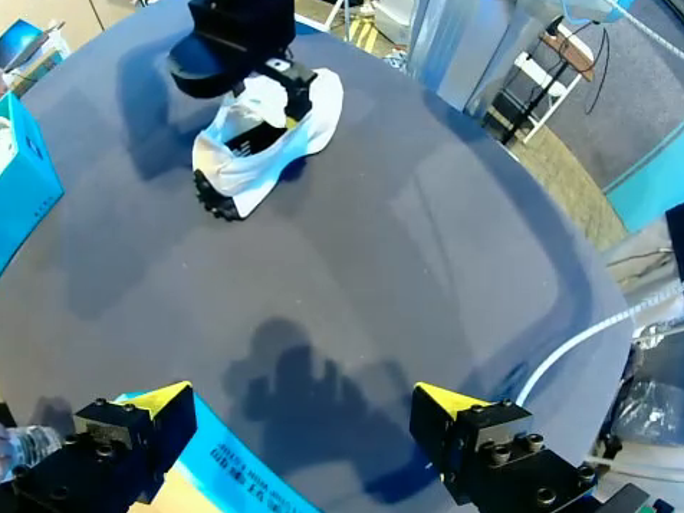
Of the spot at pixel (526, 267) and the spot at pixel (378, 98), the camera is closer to the spot at pixel (526, 267).
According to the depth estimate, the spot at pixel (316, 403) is 32 cm from the camera.
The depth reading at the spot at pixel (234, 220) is 38 cm.
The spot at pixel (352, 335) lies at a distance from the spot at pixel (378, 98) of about 41 cm.
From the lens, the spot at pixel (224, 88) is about 20 cm away.
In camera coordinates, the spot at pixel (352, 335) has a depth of 35 cm.
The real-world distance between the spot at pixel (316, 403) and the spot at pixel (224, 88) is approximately 33 cm.
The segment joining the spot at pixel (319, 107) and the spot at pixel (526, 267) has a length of 40 cm.
